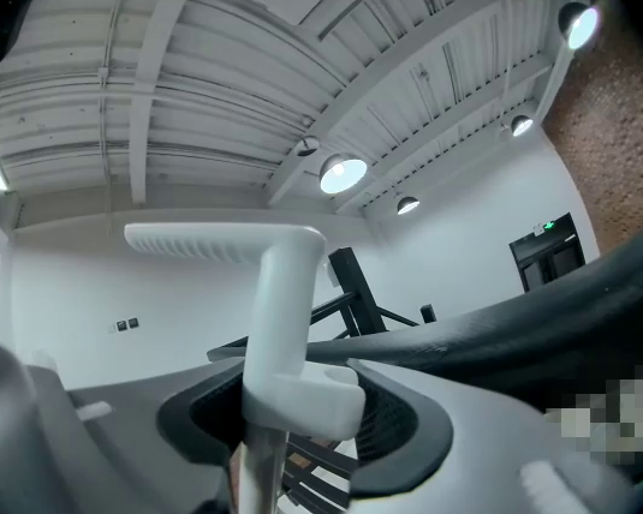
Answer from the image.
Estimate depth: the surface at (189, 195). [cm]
Approximately 200.7 cm
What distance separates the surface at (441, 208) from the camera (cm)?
Approximately 437.9 cm
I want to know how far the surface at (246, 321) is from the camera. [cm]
Approximately 199.1 cm
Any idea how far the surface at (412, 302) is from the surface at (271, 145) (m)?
Approximately 5.196 m
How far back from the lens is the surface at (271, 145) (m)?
Approximately 2.183 m
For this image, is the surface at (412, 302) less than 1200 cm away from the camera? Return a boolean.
True
